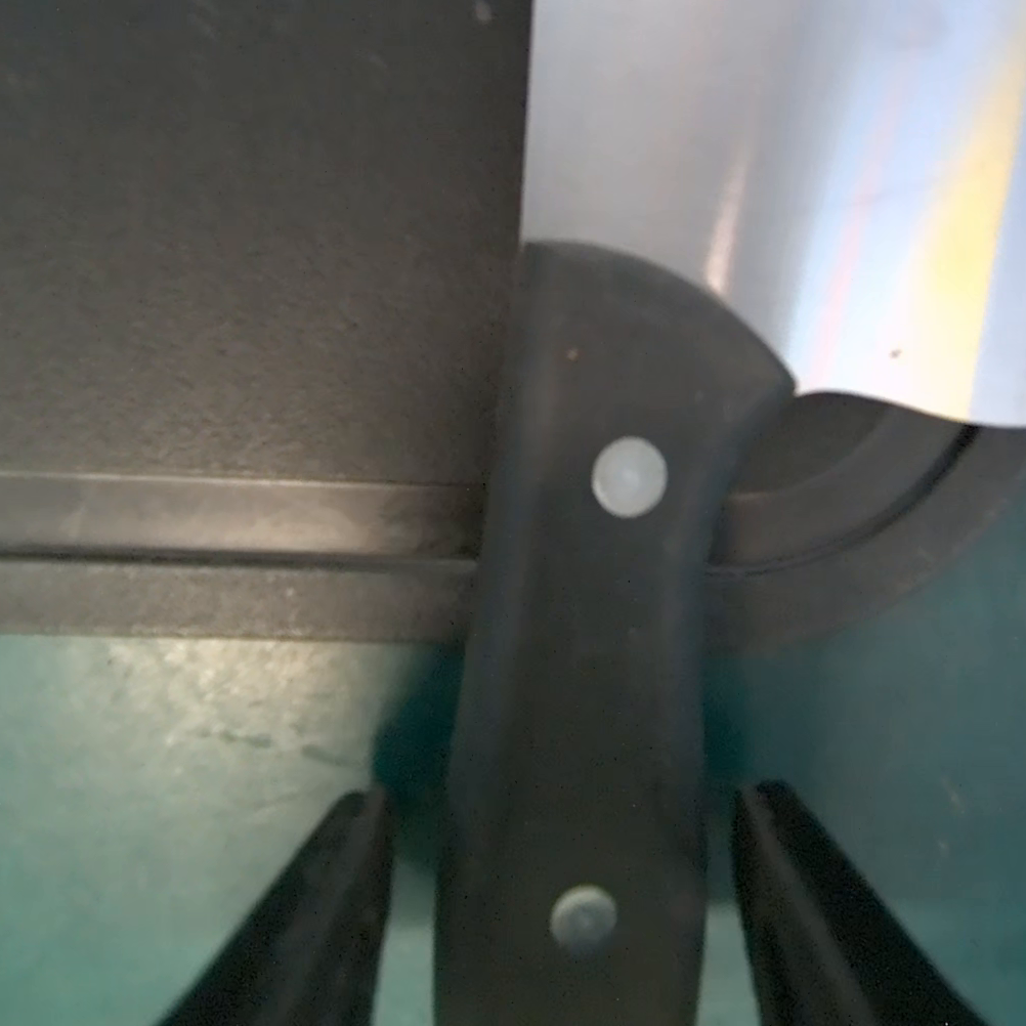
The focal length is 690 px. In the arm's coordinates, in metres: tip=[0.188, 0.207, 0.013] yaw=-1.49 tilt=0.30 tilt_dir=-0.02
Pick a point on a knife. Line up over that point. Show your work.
Knife: at (822, 130)
Going straight down, the gripper lands at: (549, 860)
Gap right in the picture ≈ 0.030 m
Gap up in the picture ≈ 0.087 m
Picture right, in the arm's axes = (cos(yaw), sin(yaw)) = (cos(-1.49), sin(-1.49)) = (0.081, -0.997)
Picture up, in the arm's axes = (-sin(yaw), cos(yaw)) = (0.997, 0.081)
Move = gap right · picture right + gap up · picture up = 0.030 · (0.081, -0.997) + 0.087 · (0.997, 0.081) = (0.089, -0.023) m
Goal = tip + move = (0.188, 0.207) + (0.089, -0.023) = (0.277, 0.184) m
Length of the move = √(0.089² + (-0.023)²) = 0.092 m
Lined up before the move (within 0.02 m)? 0.092 ≥ 0.02, so no
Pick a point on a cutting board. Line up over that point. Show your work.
Cutting board: at (45, 185)
Going straight down, the gripper lands at: (549, 860)
Gap right in the picture ≈ -0.060 m
Gap up in the picture ≈ 0.083 m
Picture right, in the arm's axes = (cos(yaw), sin(yaw)) = (cos(-1.49), sin(-1.49)) = (0.081, -0.997)
Picture up, in the arm's axes = (-sin(yaw), cos(yaw)) = (0.997, 0.081)
Move = gap right · picture right + gap up · picture up = -0.060 · (0.081, -0.997) + 0.083 · (0.997, 0.081) = (0.078, 0.067) m
Goal = tip + move = (0.188, 0.207) + (0.078, 0.067) = (0.266, 0.274) m
Length of the move = √(0.078² + 0.067²) = 0.103 m
Lined up before the move (within 0.02 m)? 0.103 ≥ 0.02, so no
